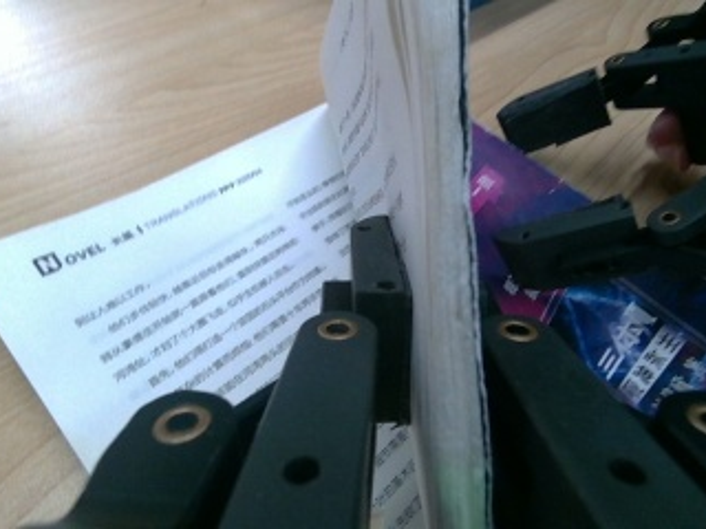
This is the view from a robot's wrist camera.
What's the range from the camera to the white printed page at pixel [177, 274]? 6.2 inches
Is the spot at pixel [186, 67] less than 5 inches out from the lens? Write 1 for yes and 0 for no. 0
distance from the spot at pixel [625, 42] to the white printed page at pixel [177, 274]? 11.2 inches
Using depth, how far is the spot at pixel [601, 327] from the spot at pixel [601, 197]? 2.9 inches
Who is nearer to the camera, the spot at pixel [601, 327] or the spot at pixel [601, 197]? the spot at pixel [601, 327]
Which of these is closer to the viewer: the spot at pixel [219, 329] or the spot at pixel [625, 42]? the spot at pixel [219, 329]
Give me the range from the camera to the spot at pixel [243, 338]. 5.8 inches
